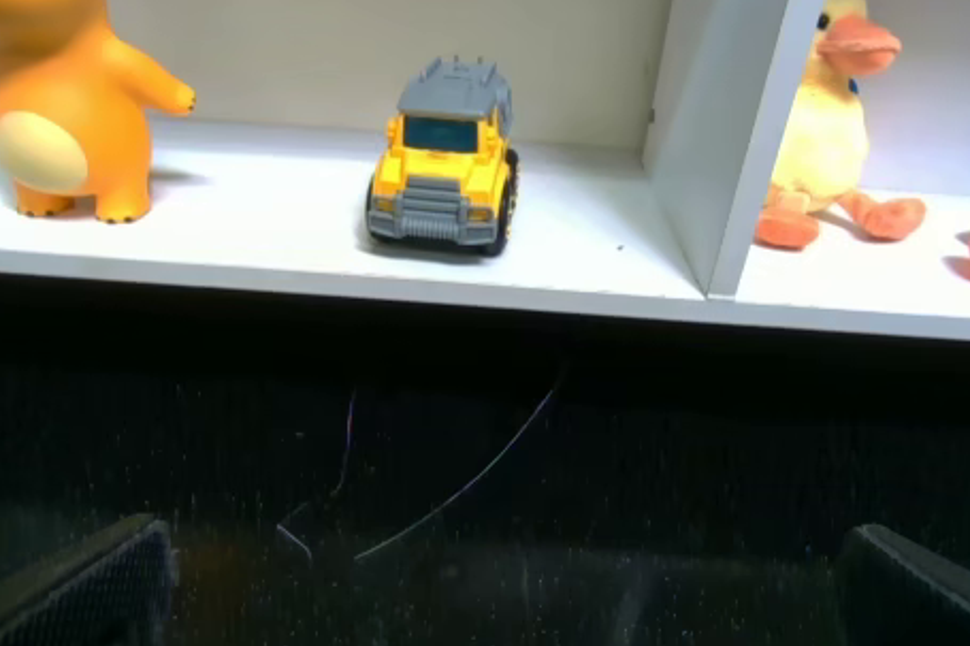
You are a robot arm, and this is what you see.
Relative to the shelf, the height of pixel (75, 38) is 8.1 centimetres.
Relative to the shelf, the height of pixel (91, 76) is 6.6 centimetres.
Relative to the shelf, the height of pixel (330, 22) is 6.4 centimetres.
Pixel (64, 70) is 6.9 centimetres above the shelf.
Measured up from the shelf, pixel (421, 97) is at 6.5 centimetres.
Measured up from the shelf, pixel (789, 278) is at 0.0 centimetres.
